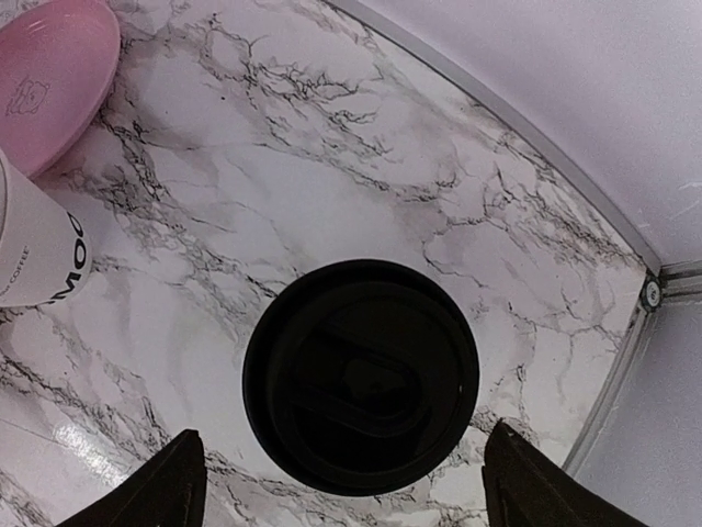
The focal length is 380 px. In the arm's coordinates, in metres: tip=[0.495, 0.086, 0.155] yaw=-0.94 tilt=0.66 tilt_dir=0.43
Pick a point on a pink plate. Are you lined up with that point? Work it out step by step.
Pink plate: at (59, 48)
Spot straight below the gripper: (335, 432)
Offset right in the picture ≈ -0.235 m
Offset up in the picture ≈ 0.265 m
Picture right, in the arm's axes = (cos(yaw), sin(yaw)) = (cos(-0.94), sin(-0.94)) = (0.590, -0.808)
Picture up, in the arm's axes = (-sin(yaw), cos(yaw)) = (0.808, 0.590)
Move = offset right × picture right + offset up × picture up = -0.235 × (0.590, -0.808) + 0.265 × (0.808, 0.590) = (0.075, 0.346) m
Goal = tip + move = (0.495, 0.086) + (0.075, 0.346) = (0.570, 0.432) m
Length of the move = √(0.075² + 0.346²) = 0.354 m
Lined up (within 0.02 m)? 0.354 ≥ 0.02, so no
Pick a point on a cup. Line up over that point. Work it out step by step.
Cup: at (45, 244)
Spot straight below the gripper: (335, 432)
Offset right in the picture ≈ -0.147 m
Offset up in the picture ≈ 0.072 m
Picture right, in the arm's axes = (cos(yaw), sin(yaw)) = (cos(-0.94), sin(-0.94)) = (0.590, -0.808)
Picture up, in the arm's axes = (-sin(yaw), cos(yaw)) = (0.808, 0.590)
Move = offset right × picture right + offset up × picture up = -0.147 × (0.590, -0.808) + 0.072 × (0.808, 0.590) = (-0.029, 0.161) m
Goal = tip + move = (0.495, 0.086) + (-0.029, 0.161) = (0.466, 0.247) m
Length of the move = √((-0.029)² + 0.161²) = 0.164 m
Lined up before moving (within 0.02 m)? 0.164 ≥ 0.02, so no
